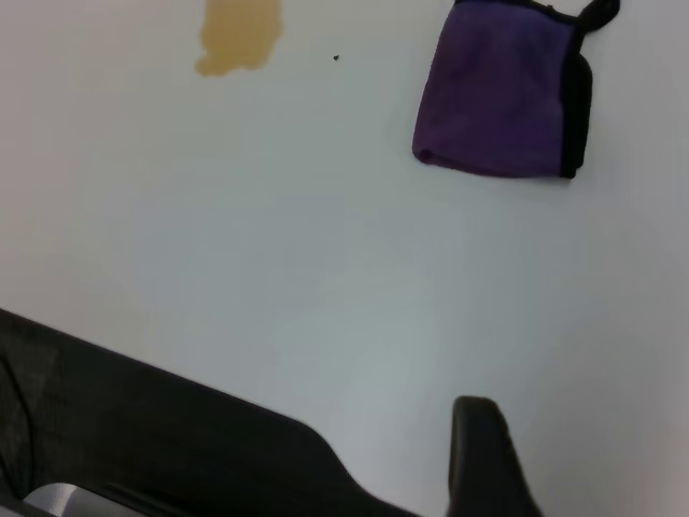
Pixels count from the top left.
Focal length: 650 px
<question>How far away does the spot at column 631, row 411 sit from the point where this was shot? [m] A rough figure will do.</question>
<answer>about 0.40 m</answer>
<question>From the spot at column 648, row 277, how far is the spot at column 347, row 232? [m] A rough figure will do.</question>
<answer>about 0.19 m</answer>
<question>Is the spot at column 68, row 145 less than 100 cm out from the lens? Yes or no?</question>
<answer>yes</answer>
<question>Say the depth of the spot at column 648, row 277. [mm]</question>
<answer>about 415 mm</answer>
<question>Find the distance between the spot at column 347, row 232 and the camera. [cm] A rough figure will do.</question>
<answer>about 44 cm</answer>
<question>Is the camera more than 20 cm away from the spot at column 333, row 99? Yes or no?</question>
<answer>yes</answer>
